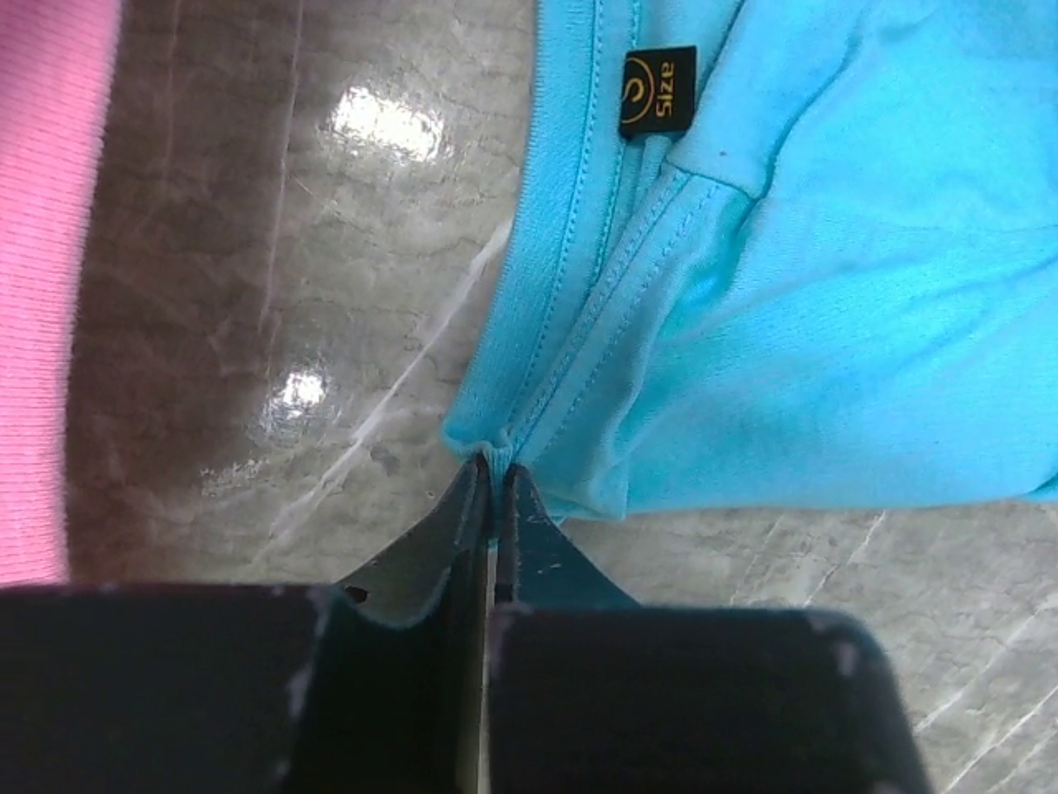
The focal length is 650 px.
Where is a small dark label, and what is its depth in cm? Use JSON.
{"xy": [658, 75], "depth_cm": 14.1}
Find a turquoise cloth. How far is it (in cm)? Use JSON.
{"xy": [787, 305], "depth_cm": 15.5}
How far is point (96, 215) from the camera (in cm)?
13.1
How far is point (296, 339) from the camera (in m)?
0.144
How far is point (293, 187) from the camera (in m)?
0.136
